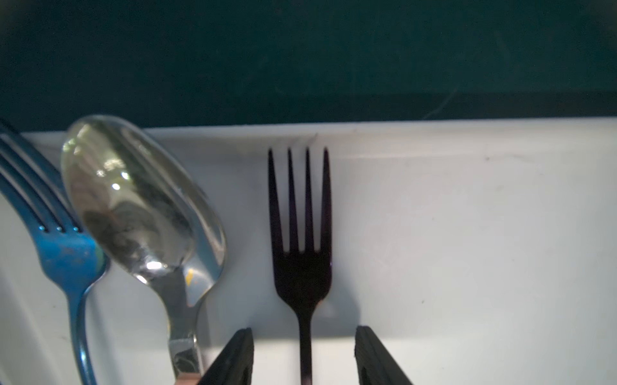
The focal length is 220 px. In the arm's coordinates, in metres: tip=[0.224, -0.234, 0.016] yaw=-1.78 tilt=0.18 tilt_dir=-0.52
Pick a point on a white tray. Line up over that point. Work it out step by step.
White tray: pixel (468, 233)
Going straight down, the gripper lands at: (306, 318)
Error right in the picture ≈ 0.068 m
Error up in the picture ≈ 0.037 m
Picture right, in the arm's axes = (cos(yaw), sin(yaw)) = (cos(-1.78), sin(-1.78)) = (-0.208, -0.978)
Picture up, in the arm's axes = (-sin(yaw), cos(yaw)) = (0.978, -0.208)
Move = error right × picture right + error up × picture up = 0.068 × (-0.208, -0.978) + 0.037 × (0.978, -0.208) = (0.022, -0.074) m
Goal = tip + move = (0.224, -0.234) + (0.022, -0.074) = (0.246, -0.308) m
Distance to move = √(0.022² + (-0.074)²) = 0.077 m
Lined up already (within 0.02 m)? 0.077 ≥ 0.02, so no
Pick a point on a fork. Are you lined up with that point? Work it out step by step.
Fork: pixel (300, 267)
Going straight down, the gripper lands at: (306, 318)
Error right in the picture ≈ -0.002 m
Error up in the picture ≈ 0.025 m
Picture right, in the arm's axes = (cos(yaw), sin(yaw)) = (cos(-1.78), sin(-1.78)) = (-0.208, -0.978)
Picture up, in the arm's axes = (-sin(yaw), cos(yaw)) = (0.978, -0.208)
Move = error right × picture right + error up × picture up = -0.002 × (-0.208, -0.978) + 0.025 × (0.978, -0.208) = (0.025, -0.003) m
Goal = tip + move = (0.224, -0.234) + (0.025, -0.003) = (0.249, -0.237) m
Distance to move = √(0.025² + (-0.003)²) = 0.025 m
Lined up (within 0.02 m)? 0.025 ≥ 0.02, so no
